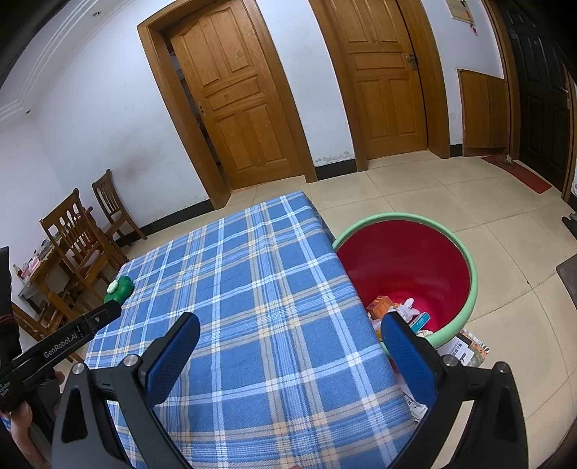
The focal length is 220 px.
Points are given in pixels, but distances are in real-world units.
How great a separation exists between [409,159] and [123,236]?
3238 millimetres

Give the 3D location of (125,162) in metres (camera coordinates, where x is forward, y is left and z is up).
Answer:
(1.616, 1.620, 0.870)

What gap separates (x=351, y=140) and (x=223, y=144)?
3.886 feet

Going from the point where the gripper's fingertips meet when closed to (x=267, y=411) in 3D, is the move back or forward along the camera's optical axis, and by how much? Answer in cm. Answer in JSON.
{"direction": "forward", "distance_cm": 4.5}

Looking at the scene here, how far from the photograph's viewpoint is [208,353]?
0.245m

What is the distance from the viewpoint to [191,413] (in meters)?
0.184

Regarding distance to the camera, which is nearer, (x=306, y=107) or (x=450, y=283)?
(x=450, y=283)

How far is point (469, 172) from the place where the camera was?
130.6 centimetres

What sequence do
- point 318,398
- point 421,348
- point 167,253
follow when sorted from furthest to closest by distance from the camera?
point 167,253
point 318,398
point 421,348

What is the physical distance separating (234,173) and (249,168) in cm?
17.1

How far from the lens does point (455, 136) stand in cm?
143.4

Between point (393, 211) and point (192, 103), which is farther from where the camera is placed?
point (192, 103)

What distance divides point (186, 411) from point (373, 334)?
0.231 meters

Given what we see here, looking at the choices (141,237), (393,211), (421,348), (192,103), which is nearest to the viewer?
(421,348)

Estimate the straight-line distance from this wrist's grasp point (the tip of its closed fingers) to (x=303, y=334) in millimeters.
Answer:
117

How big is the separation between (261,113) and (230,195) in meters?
0.892

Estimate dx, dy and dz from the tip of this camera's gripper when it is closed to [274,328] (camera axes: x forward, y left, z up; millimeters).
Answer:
(120, 19, -54)

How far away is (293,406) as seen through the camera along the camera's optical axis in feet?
0.564

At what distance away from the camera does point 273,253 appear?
1.163ft

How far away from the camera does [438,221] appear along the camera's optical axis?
1.047 m

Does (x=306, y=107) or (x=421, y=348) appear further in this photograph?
(x=306, y=107)

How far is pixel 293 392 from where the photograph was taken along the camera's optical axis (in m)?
0.184

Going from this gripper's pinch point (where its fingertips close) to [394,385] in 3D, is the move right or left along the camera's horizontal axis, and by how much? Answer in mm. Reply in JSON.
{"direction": "right", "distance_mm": 94}

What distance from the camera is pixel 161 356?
6.9 cm

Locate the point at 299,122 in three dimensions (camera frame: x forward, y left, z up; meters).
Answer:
(1.499, -0.076, 0.987)

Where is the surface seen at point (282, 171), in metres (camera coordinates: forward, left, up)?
(2.013, 0.064, 0.750)

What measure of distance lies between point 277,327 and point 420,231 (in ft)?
0.949
